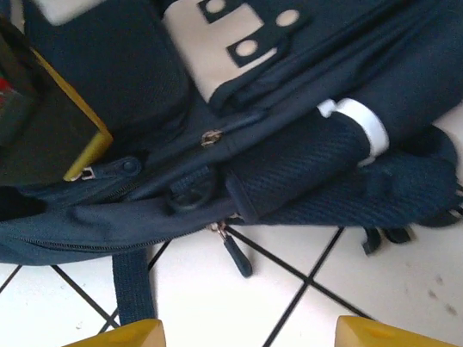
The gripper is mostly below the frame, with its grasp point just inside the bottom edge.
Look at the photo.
Is the gripper going to be short of the backpack at [336, 164] even after moving 9 inches in the direction it points? Return a boolean. false
Check: the backpack at [336, 164] lies to the left of the end effector? Return a boolean. false
